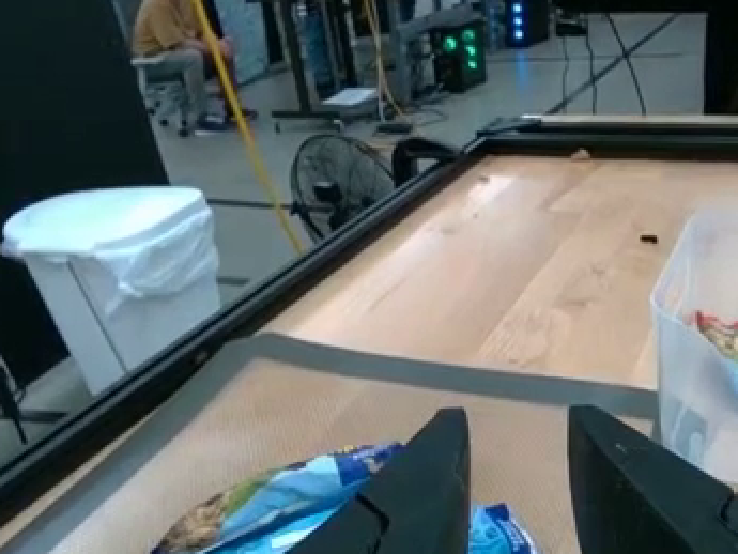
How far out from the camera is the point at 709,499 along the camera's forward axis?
66 mm

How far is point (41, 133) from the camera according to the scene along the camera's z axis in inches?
84.06

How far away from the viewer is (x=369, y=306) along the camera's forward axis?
508mm

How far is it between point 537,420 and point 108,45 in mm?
2297

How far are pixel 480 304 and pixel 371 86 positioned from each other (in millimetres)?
4294

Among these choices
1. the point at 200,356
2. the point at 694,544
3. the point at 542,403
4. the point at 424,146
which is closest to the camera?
the point at 694,544

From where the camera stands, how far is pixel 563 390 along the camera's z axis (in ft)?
1.24

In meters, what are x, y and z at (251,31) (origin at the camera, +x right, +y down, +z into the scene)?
(-0.769, -1.642, 4.818)

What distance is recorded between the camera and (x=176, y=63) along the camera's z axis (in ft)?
13.55

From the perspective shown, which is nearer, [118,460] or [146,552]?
[146,552]

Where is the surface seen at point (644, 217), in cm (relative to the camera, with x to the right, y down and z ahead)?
(23.7, -5.1, 57.3)

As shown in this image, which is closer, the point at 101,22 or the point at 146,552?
the point at 146,552

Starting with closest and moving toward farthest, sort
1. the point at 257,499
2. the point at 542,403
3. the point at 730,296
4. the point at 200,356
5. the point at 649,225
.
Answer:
the point at 257,499 → the point at 542,403 → the point at 730,296 → the point at 200,356 → the point at 649,225

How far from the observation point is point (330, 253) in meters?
0.58

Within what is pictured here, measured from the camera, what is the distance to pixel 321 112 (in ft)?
14.03

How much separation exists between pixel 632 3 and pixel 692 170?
2.225 ft

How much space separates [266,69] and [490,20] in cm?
160.1

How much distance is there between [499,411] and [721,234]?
0.546 ft

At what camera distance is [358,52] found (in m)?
4.56

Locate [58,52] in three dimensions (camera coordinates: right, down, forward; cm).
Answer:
(-90.1, -65.6, 216.8)

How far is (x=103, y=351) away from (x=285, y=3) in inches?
123.06

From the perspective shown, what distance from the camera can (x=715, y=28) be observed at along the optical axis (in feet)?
3.57

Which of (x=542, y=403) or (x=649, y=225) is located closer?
(x=542, y=403)
